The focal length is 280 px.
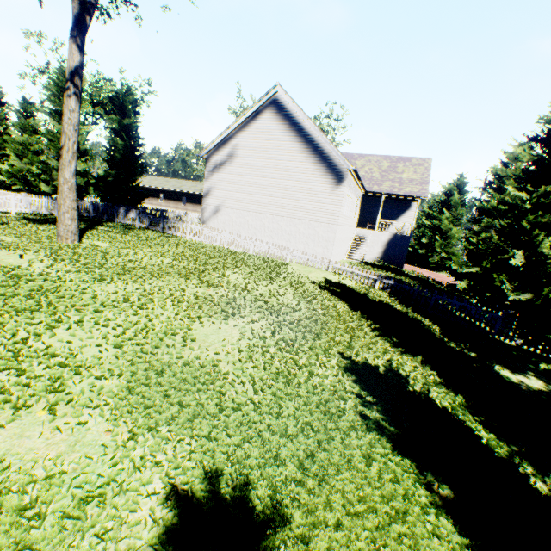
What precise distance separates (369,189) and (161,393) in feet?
83.6

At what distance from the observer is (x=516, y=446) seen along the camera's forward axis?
5.65 metres

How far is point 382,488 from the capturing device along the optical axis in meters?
3.66

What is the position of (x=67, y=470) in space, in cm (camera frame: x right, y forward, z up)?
(-218, 289, -205)

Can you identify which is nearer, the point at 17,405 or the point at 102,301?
the point at 17,405

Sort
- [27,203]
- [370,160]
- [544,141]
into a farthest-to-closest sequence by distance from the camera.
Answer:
[370,160]
[27,203]
[544,141]

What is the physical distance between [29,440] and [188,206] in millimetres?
49281

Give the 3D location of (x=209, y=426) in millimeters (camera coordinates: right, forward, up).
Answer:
(-917, 3838, -2105)

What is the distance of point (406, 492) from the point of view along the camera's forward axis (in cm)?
364

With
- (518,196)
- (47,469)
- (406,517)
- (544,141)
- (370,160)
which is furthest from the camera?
(370,160)

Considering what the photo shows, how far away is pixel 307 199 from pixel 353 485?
16.0 meters

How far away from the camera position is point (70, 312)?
5941mm

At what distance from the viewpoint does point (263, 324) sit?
744 cm

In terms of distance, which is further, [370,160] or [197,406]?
[370,160]

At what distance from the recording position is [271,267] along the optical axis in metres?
14.1

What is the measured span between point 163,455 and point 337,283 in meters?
11.8

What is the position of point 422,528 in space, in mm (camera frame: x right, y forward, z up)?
(1756, 3295, -3022)

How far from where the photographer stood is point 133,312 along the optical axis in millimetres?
6332

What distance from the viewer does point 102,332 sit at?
5332 millimetres

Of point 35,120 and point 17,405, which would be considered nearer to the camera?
point 17,405

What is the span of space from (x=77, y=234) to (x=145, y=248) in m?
2.81

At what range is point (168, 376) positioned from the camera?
15.0 feet

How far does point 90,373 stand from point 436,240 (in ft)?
130
